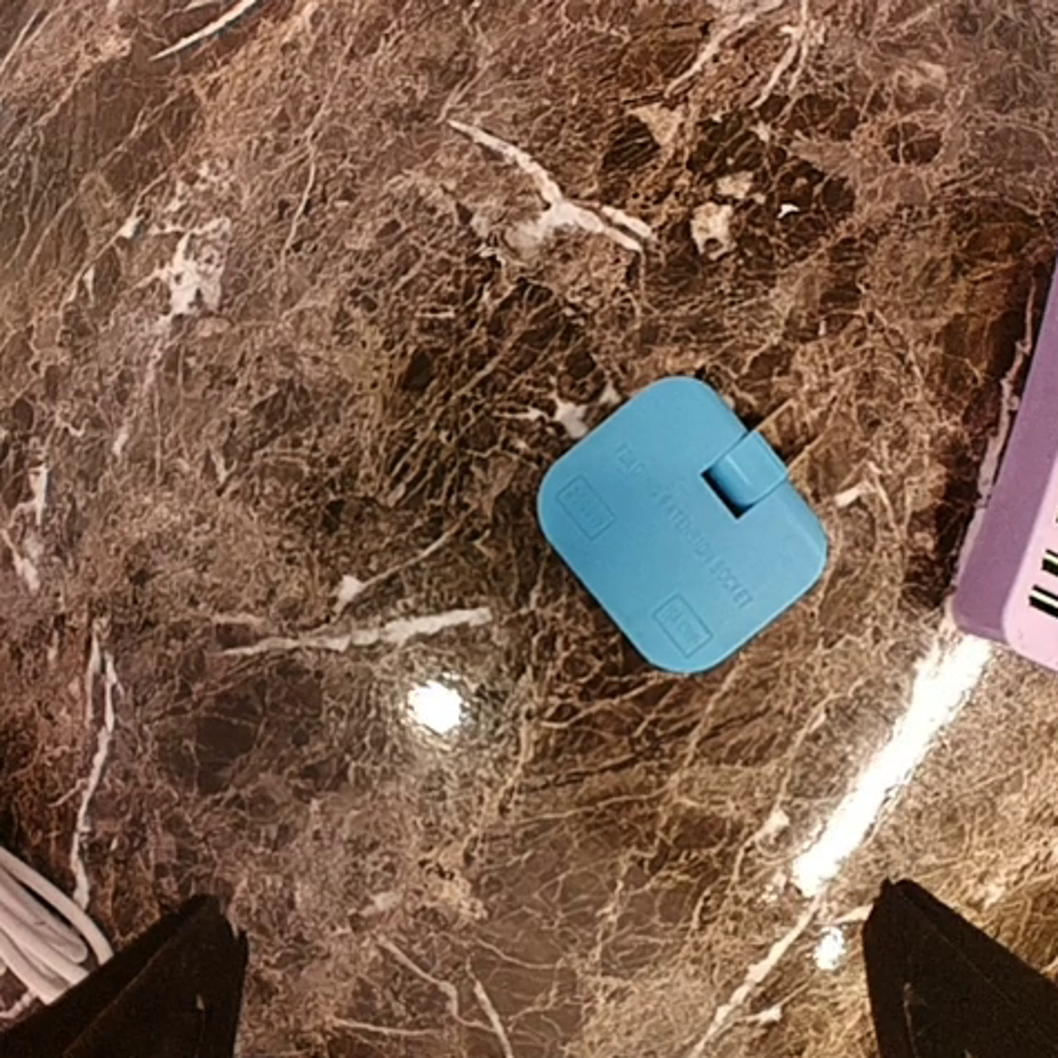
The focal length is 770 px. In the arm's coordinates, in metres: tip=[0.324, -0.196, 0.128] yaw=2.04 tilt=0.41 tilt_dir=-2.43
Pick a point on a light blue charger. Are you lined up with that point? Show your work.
Light blue charger: pixel (673, 511)
Where the gripper would land: (597, 724)
Gap right in the picture ~ 0.020 m
Gap up in the picture ~ 0.058 m
Picture right, in the arm's axes = (cos(yaw), sin(yaw)) = (cos(2.04), sin(2.04)) = (-0.452, 0.892)
Picture up, in the arm's axes = (-sin(yaw), cos(yaw)) = (-0.892, -0.452)
Move = gap right * picture right + gap up * picture up = 0.020 * (-0.452, 0.892) + 0.058 * (-0.892, -0.452) = (-0.061, -0.008) m
New position = tip + move = (0.324, -0.196) + (-0.061, -0.008) = (0.263, -0.204) m
Length of the move = sqrt((-0.061)**2 + (-0.008)**2) = 0.062 m
Lined up (within 0.02 m)? 0.062 >= 0.02, so no
